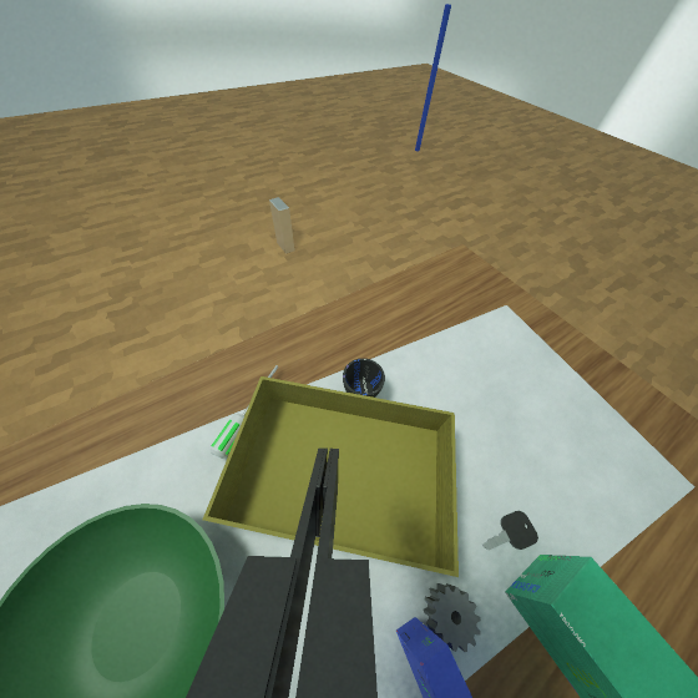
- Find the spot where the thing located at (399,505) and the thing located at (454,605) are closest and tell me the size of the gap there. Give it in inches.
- approximately 0.3 inches
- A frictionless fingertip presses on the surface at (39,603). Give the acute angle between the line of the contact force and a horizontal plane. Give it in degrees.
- approximately 35°
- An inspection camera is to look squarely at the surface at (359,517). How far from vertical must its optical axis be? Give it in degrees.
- approximately 0°
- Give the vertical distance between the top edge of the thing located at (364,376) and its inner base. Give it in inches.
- approximately 1.3 inches
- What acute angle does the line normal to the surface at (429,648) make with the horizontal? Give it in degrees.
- approximately 0°
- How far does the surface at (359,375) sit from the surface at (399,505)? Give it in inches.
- approximately 5.5 inches
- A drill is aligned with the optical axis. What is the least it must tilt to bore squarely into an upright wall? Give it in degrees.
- approximately 56°
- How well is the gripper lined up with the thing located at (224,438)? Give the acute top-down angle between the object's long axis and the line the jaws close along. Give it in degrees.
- approximately 68°
